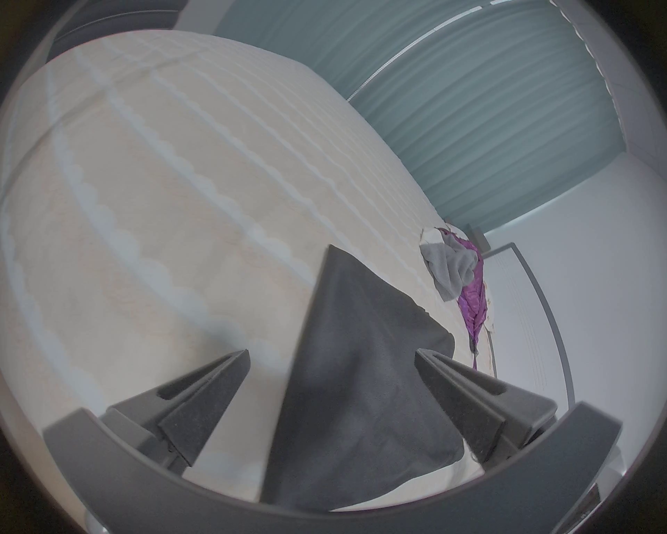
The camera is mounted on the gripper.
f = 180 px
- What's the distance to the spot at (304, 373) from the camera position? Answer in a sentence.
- From the viewpoint of this photo, the spot at (304, 373) is 11.7 centimetres away.
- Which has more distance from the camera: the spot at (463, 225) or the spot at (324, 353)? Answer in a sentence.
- Of the spot at (324, 353) and the spot at (463, 225), the more distant from the viewpoint is the spot at (463, 225).
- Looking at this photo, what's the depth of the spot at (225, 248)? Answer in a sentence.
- The estimated depth of the spot at (225, 248) from the camera is 12.0 centimetres.
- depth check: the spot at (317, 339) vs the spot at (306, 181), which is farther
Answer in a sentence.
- Measured from the camera, the farther of the spot at (317, 339) and the spot at (306, 181) is the spot at (306, 181).
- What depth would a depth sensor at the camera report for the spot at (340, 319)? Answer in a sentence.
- The spot at (340, 319) has a depth from the camera of 15.2 centimetres.
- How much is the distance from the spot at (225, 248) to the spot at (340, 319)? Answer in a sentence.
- The 3D distance between the spot at (225, 248) and the spot at (340, 319) comes to 10.8 centimetres.
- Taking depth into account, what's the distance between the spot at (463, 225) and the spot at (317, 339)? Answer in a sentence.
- distance from the spot at (463, 225) to the spot at (317, 339) is roughly 195.5 centimetres
